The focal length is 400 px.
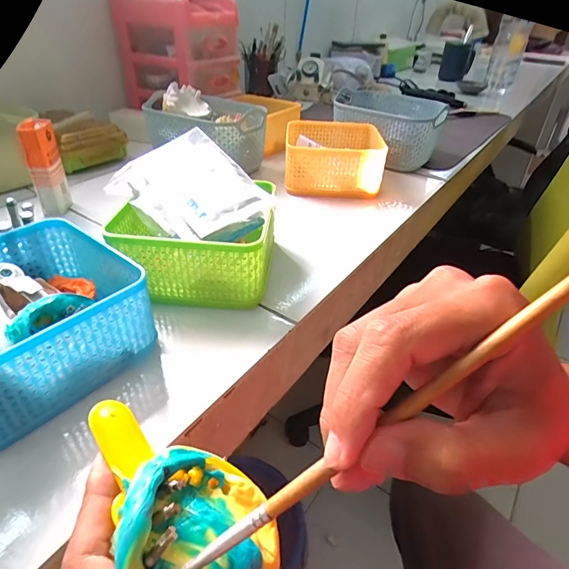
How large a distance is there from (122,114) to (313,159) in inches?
14.09

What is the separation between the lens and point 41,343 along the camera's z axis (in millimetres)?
219

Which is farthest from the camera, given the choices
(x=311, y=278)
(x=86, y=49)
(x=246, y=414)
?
(x=86, y=49)

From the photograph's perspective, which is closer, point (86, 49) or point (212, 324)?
point (212, 324)

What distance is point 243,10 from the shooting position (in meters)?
0.983

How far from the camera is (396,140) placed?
57.6 centimetres

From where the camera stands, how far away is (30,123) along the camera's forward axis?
423mm

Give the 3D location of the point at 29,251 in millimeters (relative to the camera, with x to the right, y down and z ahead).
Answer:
(-205, -26, 316)

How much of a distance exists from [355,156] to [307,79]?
0.584 meters

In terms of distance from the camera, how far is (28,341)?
0.702 feet

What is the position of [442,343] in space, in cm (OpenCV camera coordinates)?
(5.1, 1.9, 13.0)

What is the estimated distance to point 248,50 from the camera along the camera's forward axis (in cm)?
84.4

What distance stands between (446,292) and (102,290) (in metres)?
0.279

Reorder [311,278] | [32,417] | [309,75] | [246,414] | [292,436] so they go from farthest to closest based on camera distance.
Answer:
1. [292,436]
2. [309,75]
3. [311,278]
4. [246,414]
5. [32,417]

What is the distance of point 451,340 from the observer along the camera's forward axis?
130 mm

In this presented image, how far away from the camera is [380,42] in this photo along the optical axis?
124.6 cm

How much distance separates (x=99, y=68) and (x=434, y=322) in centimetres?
81.8

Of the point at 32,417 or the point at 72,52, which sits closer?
the point at 32,417

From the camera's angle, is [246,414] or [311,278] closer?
[246,414]

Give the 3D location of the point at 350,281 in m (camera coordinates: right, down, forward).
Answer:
(0.065, -0.003, 0.392)

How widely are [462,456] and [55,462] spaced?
21.9 centimetres

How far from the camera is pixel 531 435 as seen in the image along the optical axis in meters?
0.135

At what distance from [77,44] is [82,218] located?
44.9 centimetres
